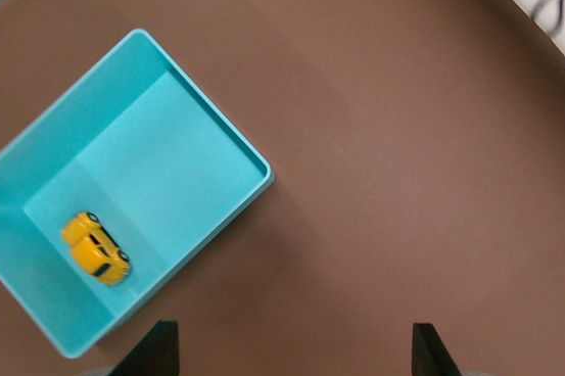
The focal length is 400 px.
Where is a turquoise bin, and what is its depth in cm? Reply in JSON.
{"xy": [133, 148], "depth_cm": 55.6}
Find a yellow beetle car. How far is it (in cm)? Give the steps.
Pixel: (97, 253)
Edge pixels: (71, 220), (119, 281)
Span in pixels = sqrt((119 - 71)^2 + (281 - 220)^2) = 78 px
True span ≈ 10.6 cm
Depth = focal length * true span / span in pixels = 400 * 10.6 / 78 = 54.4 cm
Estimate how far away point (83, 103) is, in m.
0.497
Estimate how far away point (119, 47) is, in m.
0.473
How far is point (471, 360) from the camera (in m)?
0.524
